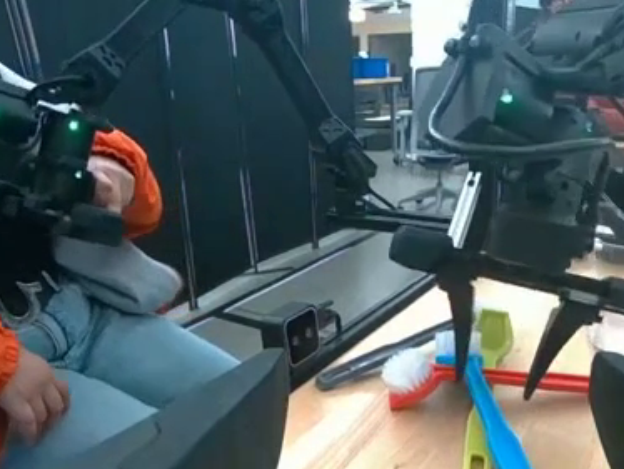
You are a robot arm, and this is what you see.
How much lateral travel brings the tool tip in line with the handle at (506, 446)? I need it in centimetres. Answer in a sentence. Laterally, the handle at (506, 446) lies away from the gripper tips by 6.6 centimetres right.
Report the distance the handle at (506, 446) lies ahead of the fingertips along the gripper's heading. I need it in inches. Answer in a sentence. Moving straight along its axis, the tool tip reaches the level of the handle at (506, 446) after 7.9 inches.
